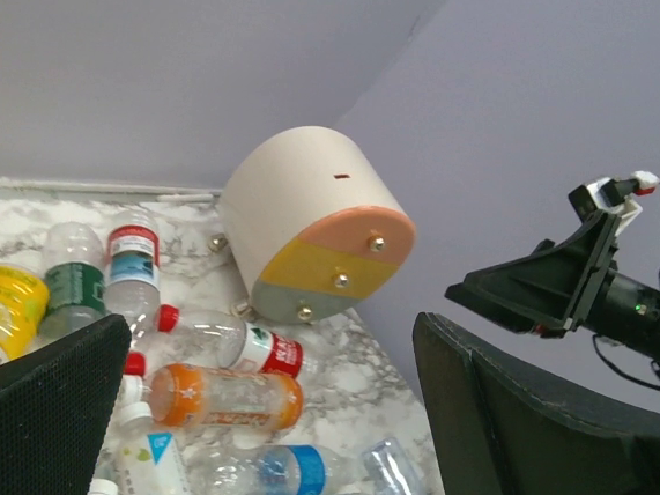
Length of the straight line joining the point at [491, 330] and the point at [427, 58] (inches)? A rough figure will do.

19 in

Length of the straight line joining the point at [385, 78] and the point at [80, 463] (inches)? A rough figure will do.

36 in

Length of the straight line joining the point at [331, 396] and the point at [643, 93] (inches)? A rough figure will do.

25 in

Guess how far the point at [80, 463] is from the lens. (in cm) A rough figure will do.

11 cm

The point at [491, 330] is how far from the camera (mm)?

872 mm

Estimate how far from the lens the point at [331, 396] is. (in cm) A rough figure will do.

74 cm

